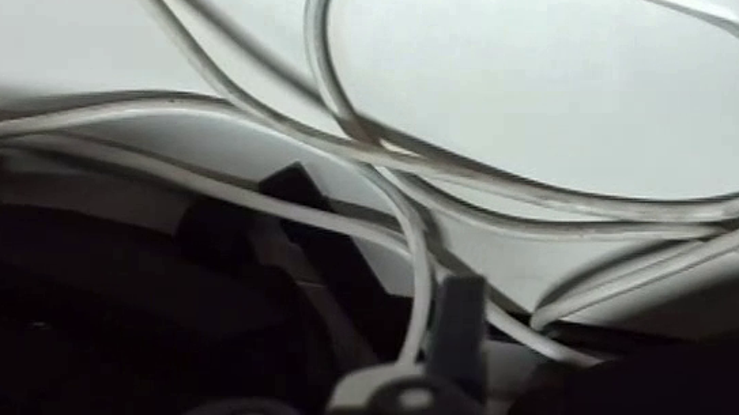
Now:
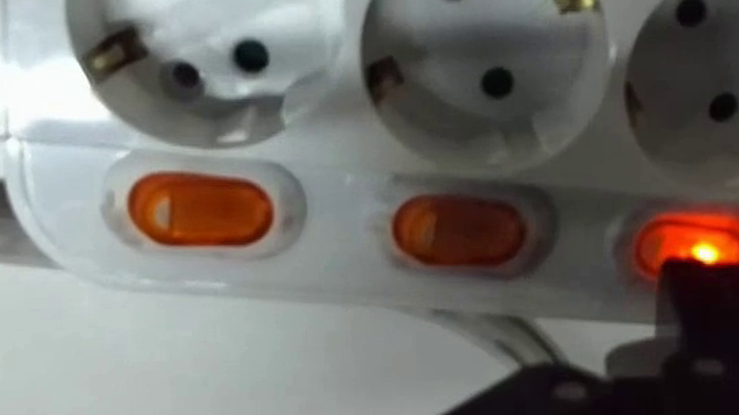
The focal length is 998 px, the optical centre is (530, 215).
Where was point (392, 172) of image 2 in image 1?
out of view
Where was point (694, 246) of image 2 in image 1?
out of view
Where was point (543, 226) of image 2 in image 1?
out of view
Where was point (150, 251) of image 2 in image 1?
out of view
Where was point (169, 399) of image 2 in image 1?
[618, 59]
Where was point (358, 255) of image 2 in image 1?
out of view
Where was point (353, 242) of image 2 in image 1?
out of view
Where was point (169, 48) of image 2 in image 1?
out of view
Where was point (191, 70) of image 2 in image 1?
out of view
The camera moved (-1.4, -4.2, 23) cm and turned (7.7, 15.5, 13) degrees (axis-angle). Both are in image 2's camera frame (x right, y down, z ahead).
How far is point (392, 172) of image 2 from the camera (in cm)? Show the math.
In image 1: out of view, so can't triangulate
Depth ≈ 16.3 cm
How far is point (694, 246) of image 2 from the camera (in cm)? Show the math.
In image 1: out of view, so can't triangulate
Depth ≈ 17.6 cm
